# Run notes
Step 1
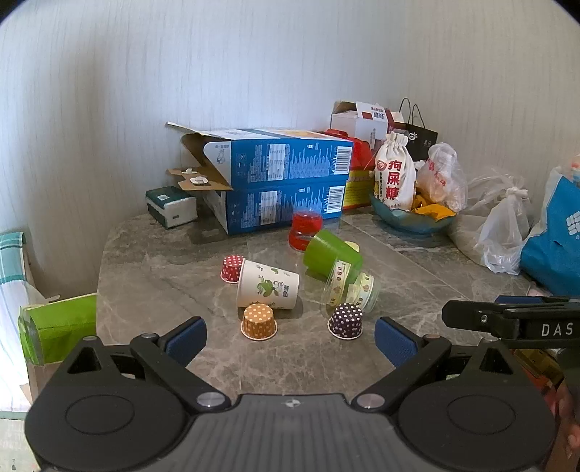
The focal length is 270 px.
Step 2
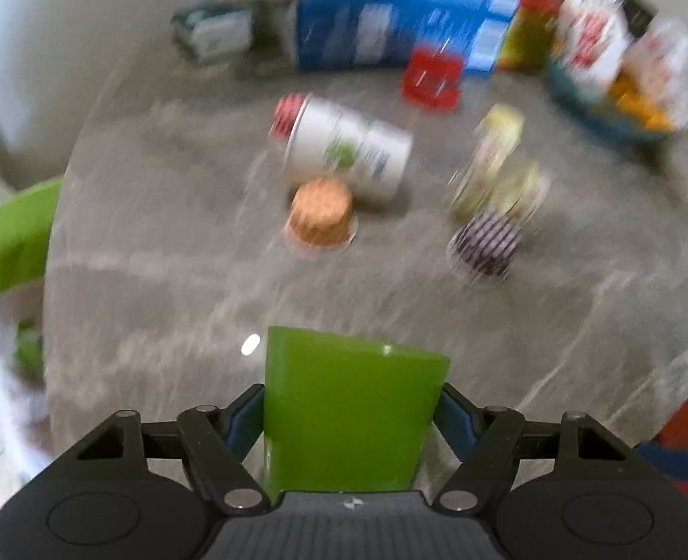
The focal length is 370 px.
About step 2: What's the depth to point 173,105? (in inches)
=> About 13.6 inches
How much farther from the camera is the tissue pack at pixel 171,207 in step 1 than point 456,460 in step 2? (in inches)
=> 15.0 inches
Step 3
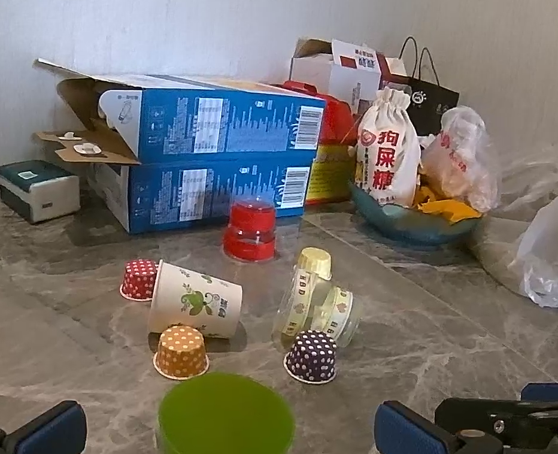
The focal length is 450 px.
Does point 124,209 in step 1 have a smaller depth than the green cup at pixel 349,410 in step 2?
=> No
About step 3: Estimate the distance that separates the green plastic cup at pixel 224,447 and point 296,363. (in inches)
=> About 5.9 inches
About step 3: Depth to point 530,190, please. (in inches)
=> About 27.6 inches
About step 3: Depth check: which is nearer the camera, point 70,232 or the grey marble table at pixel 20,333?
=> The grey marble table at pixel 20,333
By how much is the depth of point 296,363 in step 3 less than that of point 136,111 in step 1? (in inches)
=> 5.6 inches
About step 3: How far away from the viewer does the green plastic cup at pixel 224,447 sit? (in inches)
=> About 9.0 inches
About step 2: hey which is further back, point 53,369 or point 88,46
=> Point 88,46
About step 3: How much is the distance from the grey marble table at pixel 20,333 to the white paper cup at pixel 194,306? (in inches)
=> About 6.7 inches
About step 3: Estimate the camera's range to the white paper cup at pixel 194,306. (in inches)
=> About 14.6 inches
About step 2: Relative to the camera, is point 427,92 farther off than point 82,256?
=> Yes
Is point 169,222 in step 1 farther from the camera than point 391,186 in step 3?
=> No
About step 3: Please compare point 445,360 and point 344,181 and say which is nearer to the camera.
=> Point 445,360
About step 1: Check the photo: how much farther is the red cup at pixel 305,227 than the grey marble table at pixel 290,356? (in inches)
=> About 7.4 inches
